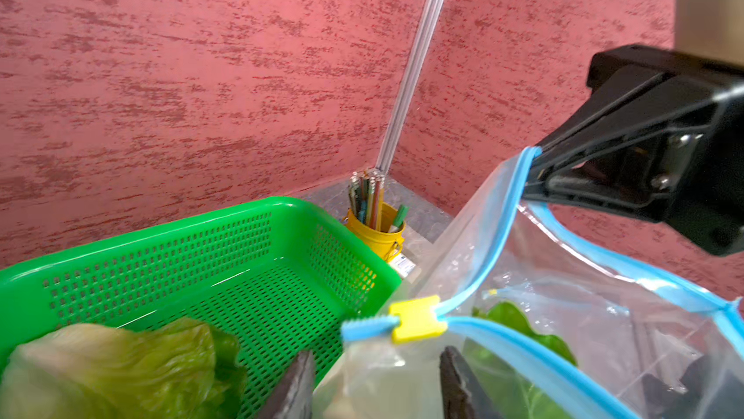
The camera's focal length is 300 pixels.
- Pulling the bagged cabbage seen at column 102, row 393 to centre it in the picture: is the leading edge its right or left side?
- right
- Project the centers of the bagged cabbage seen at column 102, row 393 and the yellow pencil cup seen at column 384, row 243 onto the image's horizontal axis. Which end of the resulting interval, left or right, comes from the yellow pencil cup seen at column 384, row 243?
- right
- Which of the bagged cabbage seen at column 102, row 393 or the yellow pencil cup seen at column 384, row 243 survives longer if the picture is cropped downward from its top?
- the bagged cabbage
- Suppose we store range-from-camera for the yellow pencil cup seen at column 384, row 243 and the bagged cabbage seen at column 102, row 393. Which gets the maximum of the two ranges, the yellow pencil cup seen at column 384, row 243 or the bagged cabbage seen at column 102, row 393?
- the yellow pencil cup
